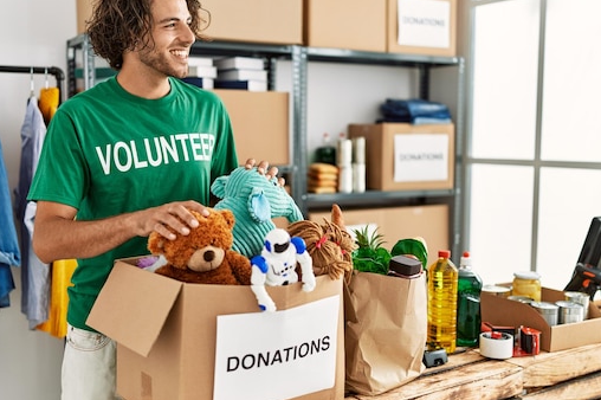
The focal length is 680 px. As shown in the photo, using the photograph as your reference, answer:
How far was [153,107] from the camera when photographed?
5.10ft

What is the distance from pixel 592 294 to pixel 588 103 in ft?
4.45

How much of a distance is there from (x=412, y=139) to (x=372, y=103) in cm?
40

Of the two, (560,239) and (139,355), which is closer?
(139,355)

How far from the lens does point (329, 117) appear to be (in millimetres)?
3508

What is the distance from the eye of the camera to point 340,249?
4.06ft

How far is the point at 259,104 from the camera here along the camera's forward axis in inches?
113

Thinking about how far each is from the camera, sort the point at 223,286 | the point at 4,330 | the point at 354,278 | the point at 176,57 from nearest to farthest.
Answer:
1. the point at 223,286
2. the point at 354,278
3. the point at 176,57
4. the point at 4,330

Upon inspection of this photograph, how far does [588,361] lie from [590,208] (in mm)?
1553

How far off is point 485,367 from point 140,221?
0.81 metres

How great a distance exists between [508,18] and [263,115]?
1399 mm

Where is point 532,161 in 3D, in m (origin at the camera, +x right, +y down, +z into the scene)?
(1.11, -0.18, 3.30)

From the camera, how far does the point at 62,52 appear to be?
279 cm

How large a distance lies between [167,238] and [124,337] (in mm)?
179

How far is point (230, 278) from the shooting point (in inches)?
44.1

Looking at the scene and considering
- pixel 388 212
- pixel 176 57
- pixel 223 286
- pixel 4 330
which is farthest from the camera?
pixel 388 212

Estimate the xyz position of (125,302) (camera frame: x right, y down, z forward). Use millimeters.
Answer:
(-296, 173, 1142)

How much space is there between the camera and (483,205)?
3606mm

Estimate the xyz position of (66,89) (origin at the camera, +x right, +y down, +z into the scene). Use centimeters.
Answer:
(-99, -47, 284)

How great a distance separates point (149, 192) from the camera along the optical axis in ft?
4.97

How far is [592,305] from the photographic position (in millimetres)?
1790

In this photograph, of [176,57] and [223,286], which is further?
[176,57]

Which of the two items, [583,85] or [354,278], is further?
[583,85]
